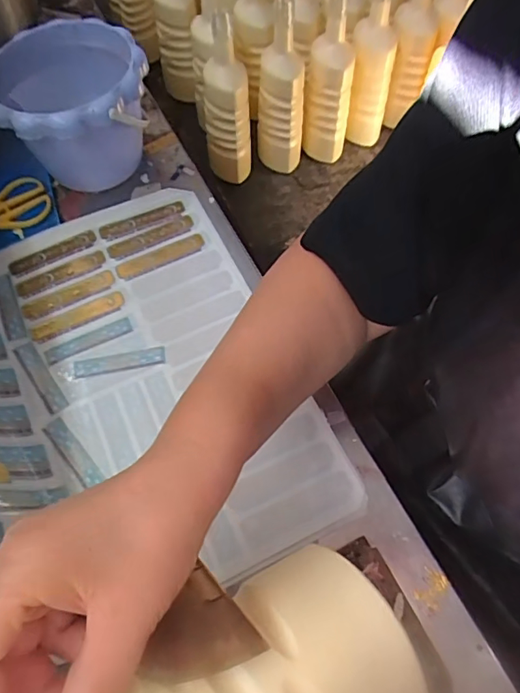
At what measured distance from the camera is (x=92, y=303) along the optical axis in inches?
19.69

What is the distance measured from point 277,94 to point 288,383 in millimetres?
665

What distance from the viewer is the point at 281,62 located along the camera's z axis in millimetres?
804

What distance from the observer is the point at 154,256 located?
1.717 feet

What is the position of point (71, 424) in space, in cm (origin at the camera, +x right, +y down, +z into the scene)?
(-16.5, 6.9, 43.7)

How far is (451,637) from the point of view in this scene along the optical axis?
35.1 centimetres

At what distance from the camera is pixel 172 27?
0.957m

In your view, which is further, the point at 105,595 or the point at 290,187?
the point at 290,187

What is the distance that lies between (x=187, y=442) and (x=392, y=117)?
91.8 cm

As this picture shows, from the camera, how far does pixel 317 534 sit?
39.0 cm

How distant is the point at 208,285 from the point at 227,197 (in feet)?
1.476

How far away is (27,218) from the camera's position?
0.546 meters

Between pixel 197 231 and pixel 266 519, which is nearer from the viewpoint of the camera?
pixel 266 519

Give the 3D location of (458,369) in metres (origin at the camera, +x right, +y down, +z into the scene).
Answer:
(0.121, 0.014, 0.309)

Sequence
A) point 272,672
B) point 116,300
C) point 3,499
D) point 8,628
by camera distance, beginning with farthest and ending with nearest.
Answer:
point 116,300 → point 3,499 → point 272,672 → point 8,628

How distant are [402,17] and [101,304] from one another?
0.708m

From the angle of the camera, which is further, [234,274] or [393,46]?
[393,46]

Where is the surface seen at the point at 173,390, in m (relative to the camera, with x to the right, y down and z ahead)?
(-0.078, 0.040, 0.449)

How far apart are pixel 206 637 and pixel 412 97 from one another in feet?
3.263

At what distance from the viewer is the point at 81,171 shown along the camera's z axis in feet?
1.765

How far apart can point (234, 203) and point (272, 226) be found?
0.084 meters

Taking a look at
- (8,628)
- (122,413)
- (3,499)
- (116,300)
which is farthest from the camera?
(116,300)

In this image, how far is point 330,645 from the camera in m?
0.235
